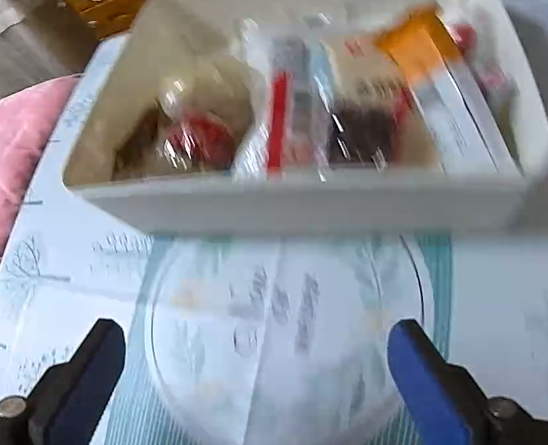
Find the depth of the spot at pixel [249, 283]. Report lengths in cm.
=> 28.6
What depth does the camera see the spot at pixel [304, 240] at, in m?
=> 0.286
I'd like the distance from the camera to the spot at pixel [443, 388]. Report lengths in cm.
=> 8.4
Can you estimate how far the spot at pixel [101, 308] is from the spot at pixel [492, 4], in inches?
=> 15.2
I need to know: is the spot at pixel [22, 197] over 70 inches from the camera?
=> no
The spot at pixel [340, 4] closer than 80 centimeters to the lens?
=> yes
